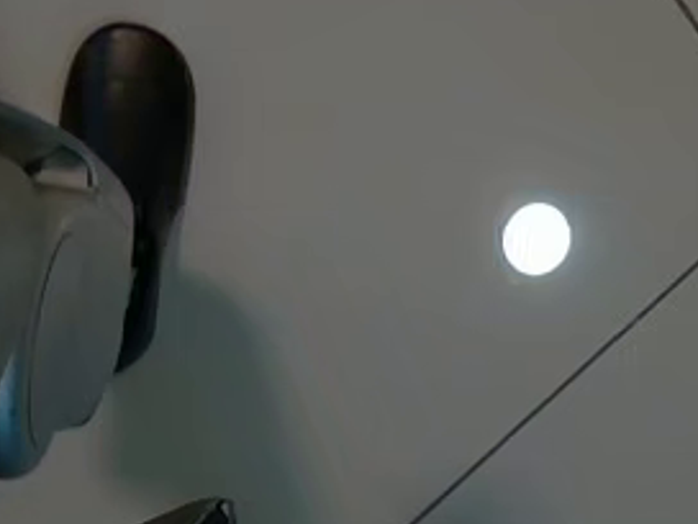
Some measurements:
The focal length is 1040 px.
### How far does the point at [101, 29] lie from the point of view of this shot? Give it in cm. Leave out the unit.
68.2

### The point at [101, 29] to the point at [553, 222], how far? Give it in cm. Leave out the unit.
32.3

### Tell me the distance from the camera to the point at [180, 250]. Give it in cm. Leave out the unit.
71.3

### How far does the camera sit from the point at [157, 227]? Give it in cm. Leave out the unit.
68.8

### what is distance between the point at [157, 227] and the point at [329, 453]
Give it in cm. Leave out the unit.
19.8

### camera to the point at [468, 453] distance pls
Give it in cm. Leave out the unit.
75.7

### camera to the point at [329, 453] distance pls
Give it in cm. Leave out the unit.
74.2

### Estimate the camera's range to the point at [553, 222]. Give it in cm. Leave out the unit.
73.8

